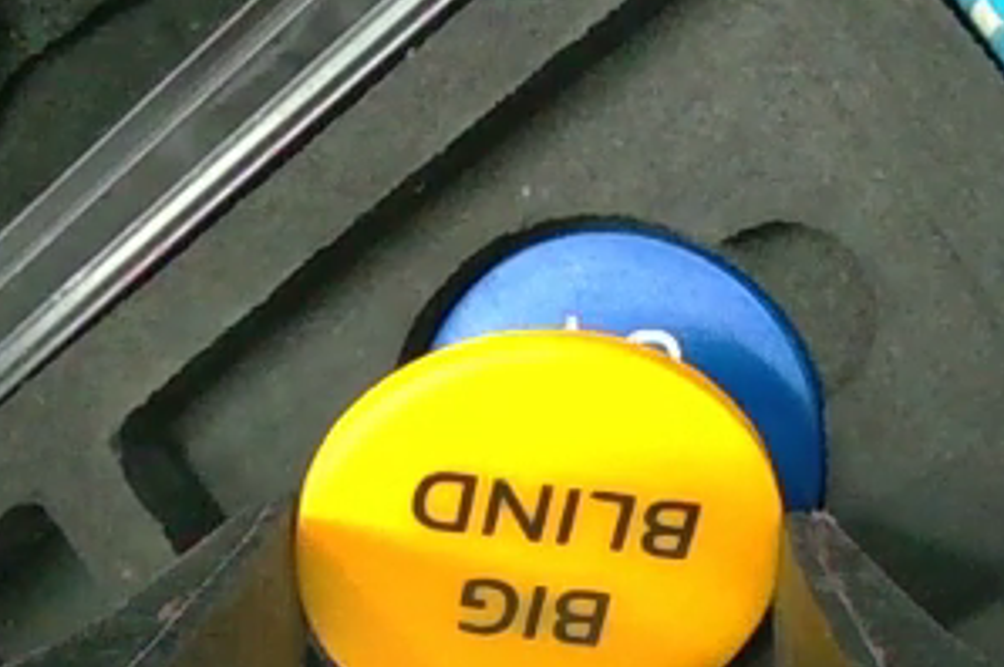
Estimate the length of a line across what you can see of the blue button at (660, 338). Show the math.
Real span ≈ 4.0 cm
Edge pixels: (491, 264), (824, 411)
Span in pixels = sqrt((824 - 491)^2 + (411 - 264)^2) = 364 px
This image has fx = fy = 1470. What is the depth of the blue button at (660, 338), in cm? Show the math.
Distance from the camera = focal length * real span / span in pixels = 1470 * 4.0 / 364 = 16.2 cm
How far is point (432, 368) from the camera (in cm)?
13.5
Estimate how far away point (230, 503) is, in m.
0.178
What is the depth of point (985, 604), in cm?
13.9
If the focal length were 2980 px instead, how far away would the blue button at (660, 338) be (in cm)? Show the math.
Distance from the camera = focal length * real span / span in pixels = 2980 * 4.0 / 364 = 32.7 cm
